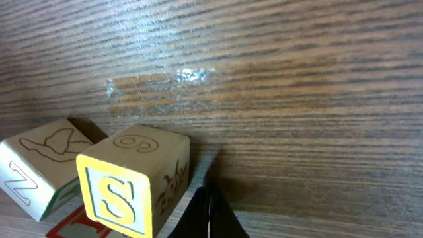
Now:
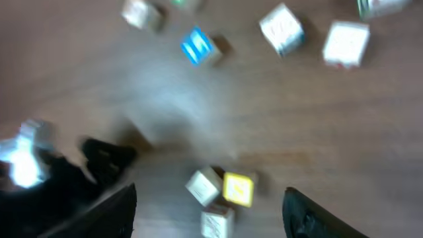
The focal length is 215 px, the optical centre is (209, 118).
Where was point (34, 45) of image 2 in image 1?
out of view
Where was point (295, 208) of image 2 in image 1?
on the gripper
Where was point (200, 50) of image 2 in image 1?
out of view
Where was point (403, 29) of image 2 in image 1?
out of view
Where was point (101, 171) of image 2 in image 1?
out of view
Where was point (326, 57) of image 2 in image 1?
out of view
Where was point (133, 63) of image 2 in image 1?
out of view
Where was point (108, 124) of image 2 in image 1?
out of view
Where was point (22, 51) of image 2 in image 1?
out of view
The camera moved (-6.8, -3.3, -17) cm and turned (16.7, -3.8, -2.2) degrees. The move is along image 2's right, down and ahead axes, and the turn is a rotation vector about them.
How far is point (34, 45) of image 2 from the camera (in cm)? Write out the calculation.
In image 1: out of view, so can't triangulate
Depth ≈ 42.6 cm
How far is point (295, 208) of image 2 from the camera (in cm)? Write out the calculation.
In image 1: it moves with the camera, so can't triangulate
Depth ≈ 8.1 cm
